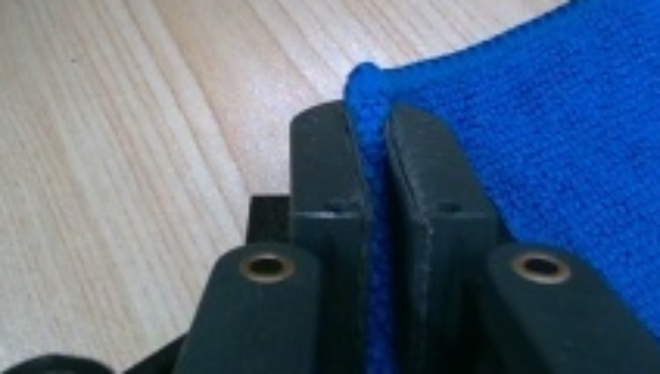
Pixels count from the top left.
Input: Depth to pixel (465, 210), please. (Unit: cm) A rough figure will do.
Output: 8cm.
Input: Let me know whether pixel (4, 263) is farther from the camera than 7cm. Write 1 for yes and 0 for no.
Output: 1
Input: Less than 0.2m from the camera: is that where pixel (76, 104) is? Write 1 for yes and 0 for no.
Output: 1
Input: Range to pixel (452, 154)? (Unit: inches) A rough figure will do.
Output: 3in.
